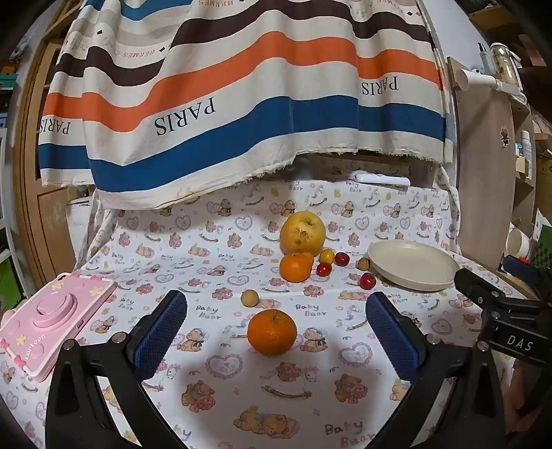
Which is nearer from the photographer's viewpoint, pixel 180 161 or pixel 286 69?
pixel 286 69

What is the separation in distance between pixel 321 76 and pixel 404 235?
419 mm

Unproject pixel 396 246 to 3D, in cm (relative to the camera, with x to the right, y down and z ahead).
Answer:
(26.8, 3.5, 41.0)

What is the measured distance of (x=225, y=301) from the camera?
0.275 m

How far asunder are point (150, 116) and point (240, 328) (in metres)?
0.381

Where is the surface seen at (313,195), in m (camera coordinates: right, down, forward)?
(0.080, -0.072, 0.434)

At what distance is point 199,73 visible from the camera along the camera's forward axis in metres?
0.306

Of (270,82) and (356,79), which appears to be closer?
(270,82)

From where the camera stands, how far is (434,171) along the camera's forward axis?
17.53 inches

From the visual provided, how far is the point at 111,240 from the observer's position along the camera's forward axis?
39.4 centimetres

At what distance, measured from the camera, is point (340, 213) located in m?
0.451

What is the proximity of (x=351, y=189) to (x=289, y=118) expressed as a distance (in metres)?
0.210

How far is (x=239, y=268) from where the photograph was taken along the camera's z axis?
369 millimetres

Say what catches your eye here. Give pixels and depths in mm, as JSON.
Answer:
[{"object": "large yellow apple", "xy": [302, 232], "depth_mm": 374}, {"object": "bear-print tablecloth", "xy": [221, 262], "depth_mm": 392}, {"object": "small tan fruit", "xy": [249, 297], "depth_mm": 261}]

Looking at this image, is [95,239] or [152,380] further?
[95,239]

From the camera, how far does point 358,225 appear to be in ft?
1.507

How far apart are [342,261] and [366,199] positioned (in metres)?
0.166

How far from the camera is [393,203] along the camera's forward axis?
17.64 inches
